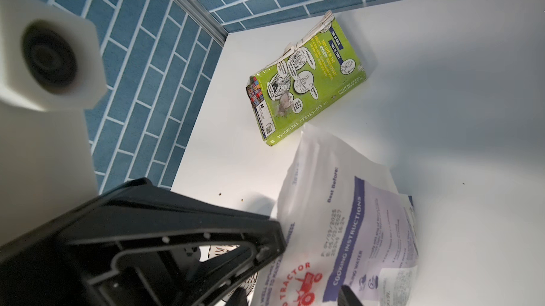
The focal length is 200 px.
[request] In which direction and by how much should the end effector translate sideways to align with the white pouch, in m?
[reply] right: 0.032
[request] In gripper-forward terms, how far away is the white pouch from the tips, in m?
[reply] 0.026
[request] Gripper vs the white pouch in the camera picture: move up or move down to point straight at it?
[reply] up
